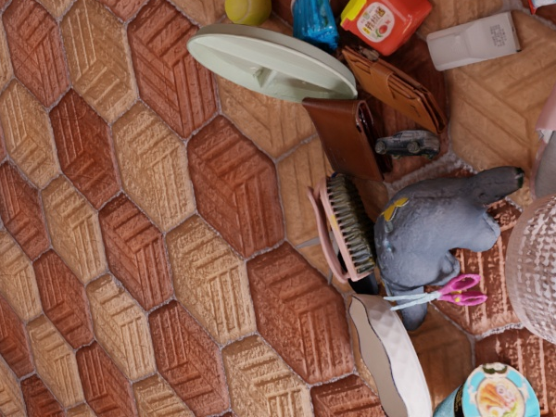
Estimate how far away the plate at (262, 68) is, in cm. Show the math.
Edge pixels: (190, 38), (357, 93)
True span across the view ~ 23.0 cm
Span in pixels = sqrt((357 - 190)**2 + (93 - 38)**2) = 176 px
Focal length ~ 850 px
Depth = focal length * true span / span in pixels = 850 * 23.0 / 176 = 111.1 cm
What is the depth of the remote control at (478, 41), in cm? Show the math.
Edge pixels: (430, 55), (515, 31)
True span across the view ~ 10.4 cm
Span in pixels = sqrt((515 - 430)**2 + (55 - 31)**2) = 88 px
Depth = focal length * true span / span in pixels = 850 * 10.4 / 88 = 100.5 cm
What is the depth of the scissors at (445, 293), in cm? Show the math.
Edge pixels: (383, 298), (480, 292)
True span across the view ~ 12.2 cm
Span in pixels = sqrt((480 - 383)**2 + (298 - 292)**2) = 97 px
Depth = focal length * true span / span in pixels = 850 * 12.2 / 97 = 106.9 cm
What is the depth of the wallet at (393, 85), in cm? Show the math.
Edge pixels: (341, 55), (446, 120)
True span across the view ~ 15.3 cm
Span in pixels = sqrt((446 - 341)**2 + (120 - 55)**2) = 123 px
Depth = focal length * true span / span in pixels = 850 * 15.3 / 123 = 105.7 cm
